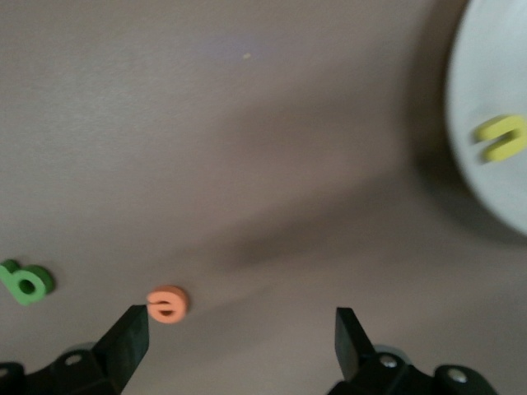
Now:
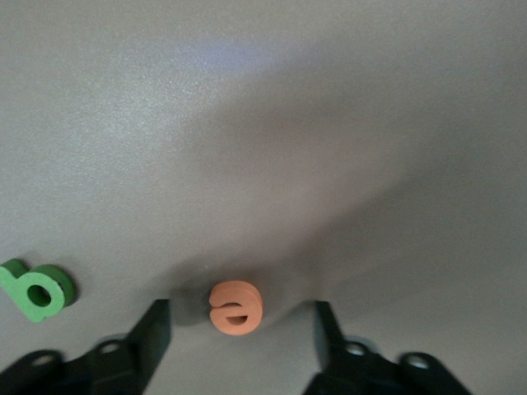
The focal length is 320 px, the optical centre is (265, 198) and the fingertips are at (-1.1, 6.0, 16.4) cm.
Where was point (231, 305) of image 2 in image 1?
[163, 303]
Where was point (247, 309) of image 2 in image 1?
[174, 306]
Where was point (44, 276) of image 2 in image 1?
[31, 274]
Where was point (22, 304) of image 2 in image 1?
[14, 291]
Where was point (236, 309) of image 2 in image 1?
[166, 306]
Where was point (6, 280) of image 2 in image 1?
[3, 274]
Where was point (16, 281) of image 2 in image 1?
[11, 275]
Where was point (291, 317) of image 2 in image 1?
[213, 312]
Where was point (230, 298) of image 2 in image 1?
[162, 298]
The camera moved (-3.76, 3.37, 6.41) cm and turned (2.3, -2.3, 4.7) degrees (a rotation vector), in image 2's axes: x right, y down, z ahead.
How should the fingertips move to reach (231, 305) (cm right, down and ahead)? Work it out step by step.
Match in image 1: (163, 303)
Lens distortion: small
With the camera's turn undone = (163, 303) rotated by (-2.3, 2.3, -4.7) degrees = (185, 324)
Parallax in x = 185 − 231 = -46 px
Pixels from centre = 185 − 265 = -80 px
Depth = (focal length × move right − pixels from centre × move ahead) / parallax = (320 × (-3.76) − (-80) × 6.41) / (-46) = (-1203.2 − (-512.8)) / (-46) = -690.4 / (-46) = 15.0 cm
Right of the camera = (x − centre x) × depth / focal length = (231 − 265) × 15.0 / 320 = -1.6 cm
Down from the camera = (y − centre y) × depth / focal length = (305 − 198) × 15.0 / 320 = 5.0 cm
From the fingertips = (right, down, depth) − fingertips = (-1.6, 5.0, 15.0) − (-1.1, 6.0, 16.4) = (-0.5, -1.0, -1.4) cm
If I closed now, would that point be between the fingertips? maybe
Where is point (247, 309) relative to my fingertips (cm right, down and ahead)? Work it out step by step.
Match in image 1: (174, 306)
Lens distortion: small
With the camera's turn undone = (174, 306) rotated by (-2.3, 2.3, -4.7) degrees = (196, 326)
Parallax in x = 196 − 247 = -51 px
Pixels from centre = 196 − 265 = -69 px
Depth = (focal length × move right − pixels from centre × move ahead) / parallax = (320 × (-3.76) − (-69) × 6.41) / (-51) = (-1203.2 − (-442.29)) / (-51) = -760.91 / (-51) = 14.9 cm
Right of the camera = (x − centre x) × depth / focal length = (247 − 265) × 14.9 / 320 = -0.8 cm
Down from the camera = (y − centre y) × depth / focal length = (309 − 198) × 14.9 / 320 = 5.2 cm
From the fingertips = (right, down, depth) − fingertips = (-0.8, 5.2, 14.9) − (-1.1, 6.0, 16.4) = (0.3, -0.8, -1.5) cm
If I closed now, would that point be between the fingertips? yes
